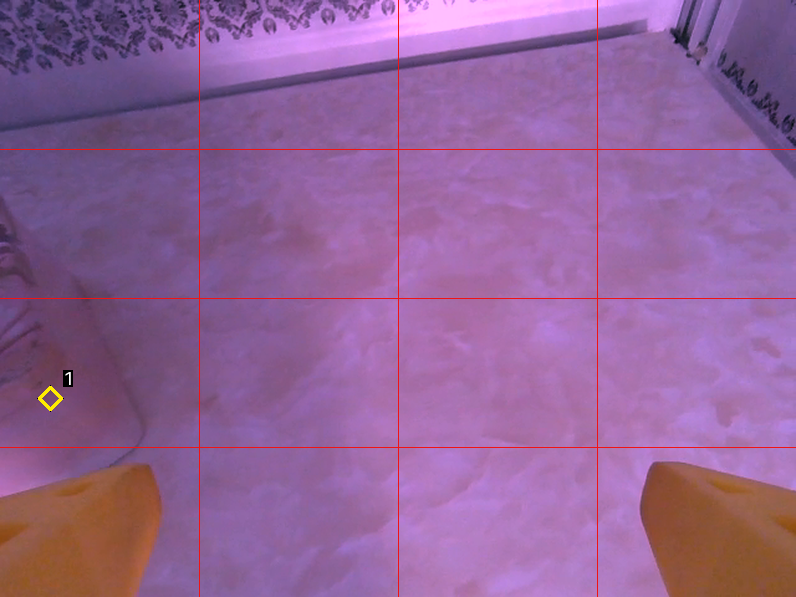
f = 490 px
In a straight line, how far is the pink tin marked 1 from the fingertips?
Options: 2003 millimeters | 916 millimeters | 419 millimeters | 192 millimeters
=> 192 millimeters
